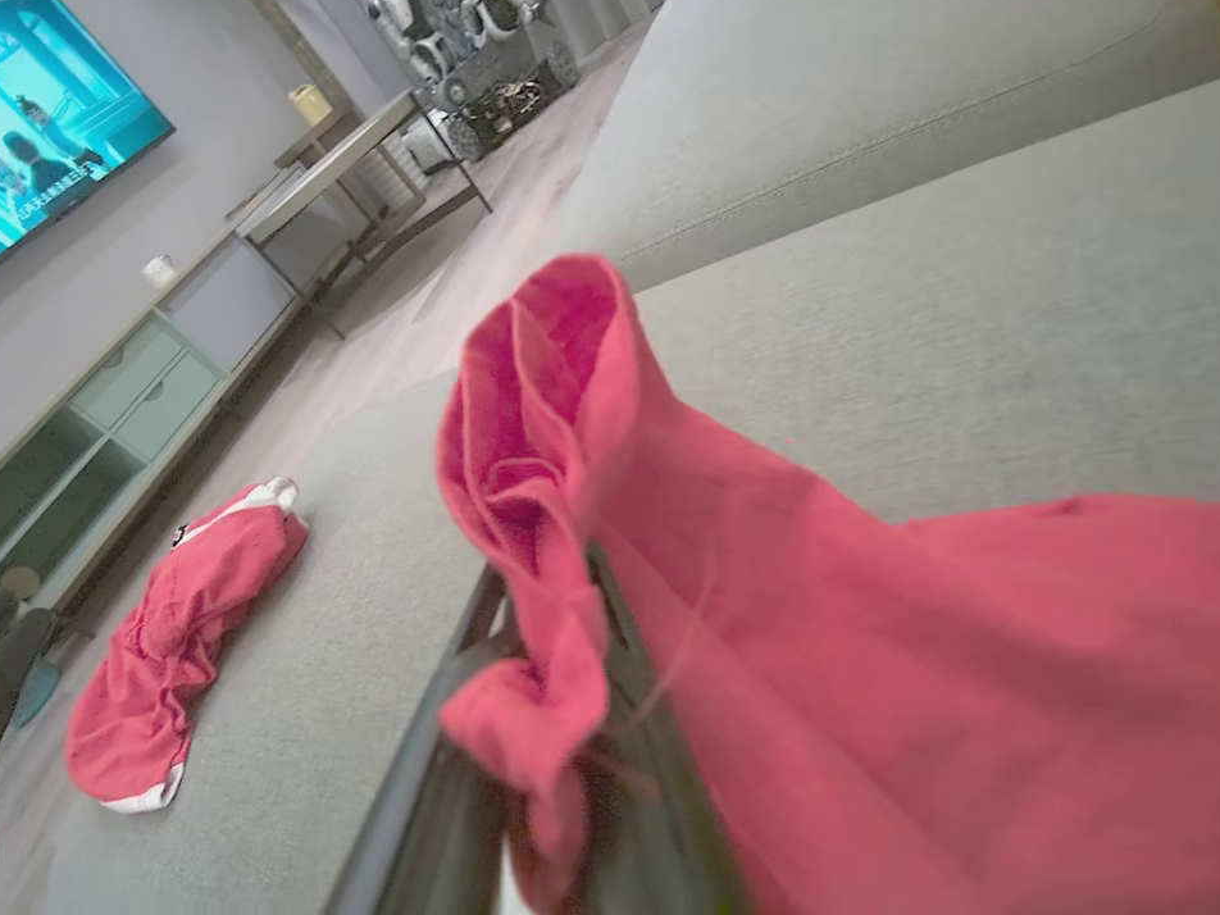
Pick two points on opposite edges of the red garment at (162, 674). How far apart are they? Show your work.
Actual span ≈ 22.1 cm
Endpoints: (99, 799), (260, 486)
Apparent span = √((260 − 99)² + (799 − 486)²) = 352 px
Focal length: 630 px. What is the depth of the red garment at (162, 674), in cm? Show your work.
Distance from the camera = focal length × actual span / apparent span = 630 × 22.1 / 352 = 39.6 cm
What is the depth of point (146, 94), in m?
2.49
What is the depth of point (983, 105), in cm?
41.5
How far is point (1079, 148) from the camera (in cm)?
27.0
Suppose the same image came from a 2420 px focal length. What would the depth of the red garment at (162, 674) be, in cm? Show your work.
Distance from the camera = focal length × actual span / apparent span = 2420 × 22.1 / 352 = 151.9 cm
